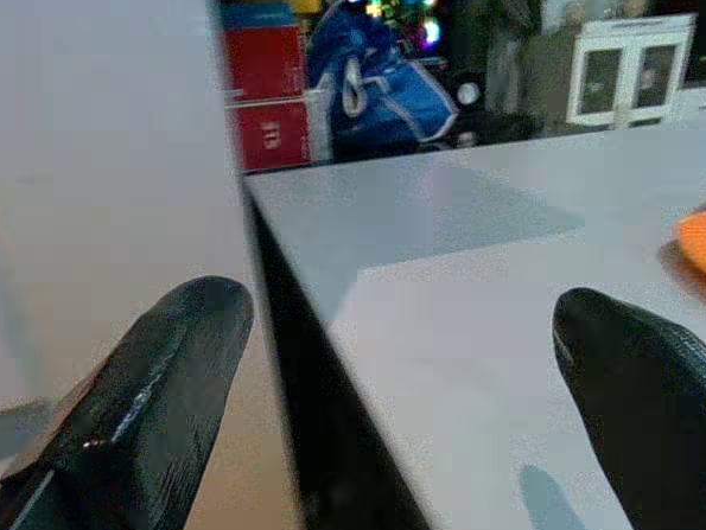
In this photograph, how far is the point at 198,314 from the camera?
8.0 centimetres

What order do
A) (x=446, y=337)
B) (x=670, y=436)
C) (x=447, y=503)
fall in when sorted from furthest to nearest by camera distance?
1. (x=446, y=337)
2. (x=447, y=503)
3. (x=670, y=436)

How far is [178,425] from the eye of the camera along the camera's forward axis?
7.0cm

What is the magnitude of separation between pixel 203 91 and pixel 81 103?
1.56 inches

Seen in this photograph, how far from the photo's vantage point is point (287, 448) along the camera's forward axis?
25.6 cm

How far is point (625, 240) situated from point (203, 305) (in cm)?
42.5

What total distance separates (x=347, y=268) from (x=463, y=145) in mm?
783

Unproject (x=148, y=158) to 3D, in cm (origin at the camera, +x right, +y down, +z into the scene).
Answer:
(-7.3, -3.8, 17.4)

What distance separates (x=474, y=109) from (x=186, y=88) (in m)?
1.010

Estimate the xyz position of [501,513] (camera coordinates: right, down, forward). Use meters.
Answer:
(0.059, 0.099, 0.190)

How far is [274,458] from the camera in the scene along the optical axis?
0.835 feet

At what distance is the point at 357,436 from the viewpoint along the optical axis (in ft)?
0.909

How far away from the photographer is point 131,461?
59mm

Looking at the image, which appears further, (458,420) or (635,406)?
(458,420)

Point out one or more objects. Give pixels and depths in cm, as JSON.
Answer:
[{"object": "grey table", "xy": [476, 287], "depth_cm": 36.0}]

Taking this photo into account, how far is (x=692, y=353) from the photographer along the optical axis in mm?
69

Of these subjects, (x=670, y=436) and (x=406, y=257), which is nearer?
(x=670, y=436)

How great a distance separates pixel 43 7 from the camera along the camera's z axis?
14.8 centimetres
